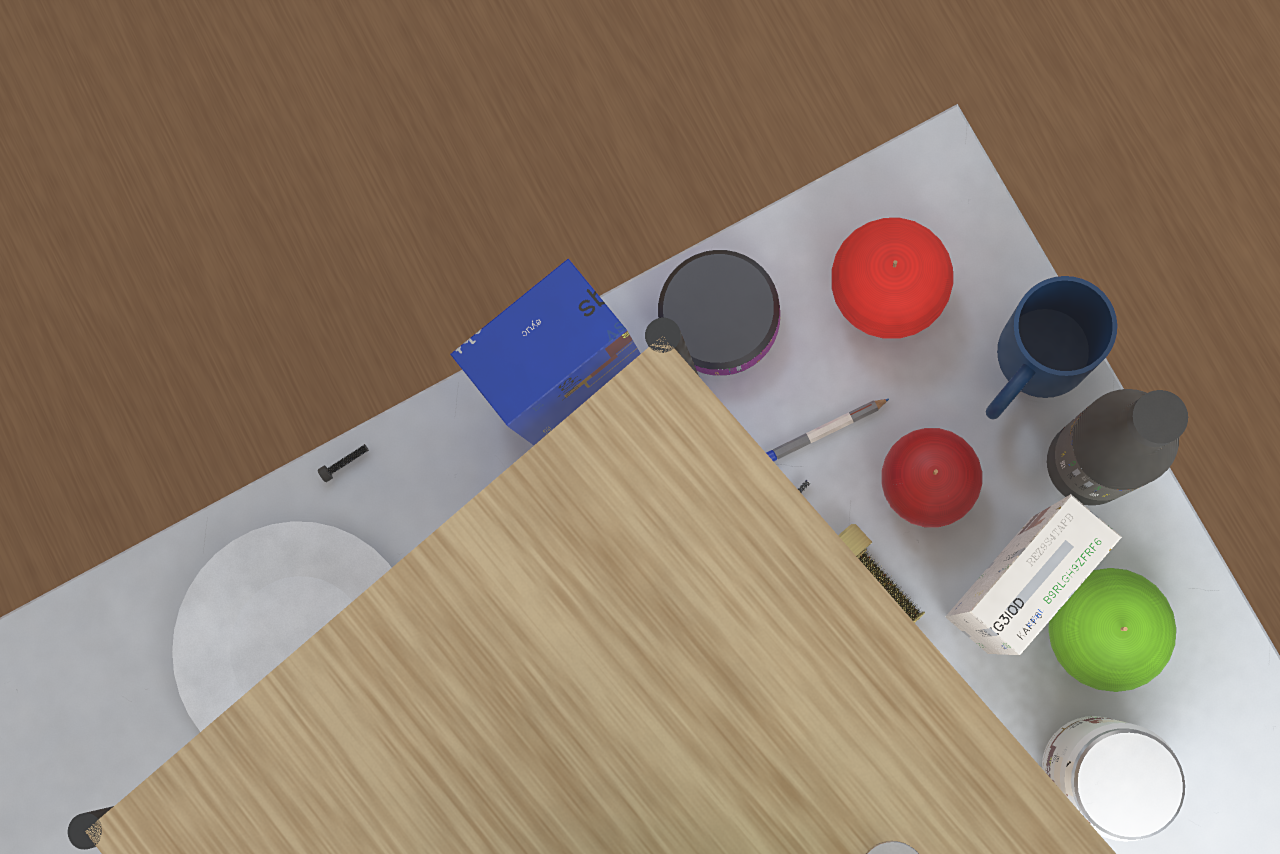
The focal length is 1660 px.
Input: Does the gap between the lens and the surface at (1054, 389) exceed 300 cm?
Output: no
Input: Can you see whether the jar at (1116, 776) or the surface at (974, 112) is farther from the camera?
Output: The surface at (974, 112), it's more distant.
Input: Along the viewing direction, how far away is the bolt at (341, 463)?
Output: About 119.4 cm from the camera.
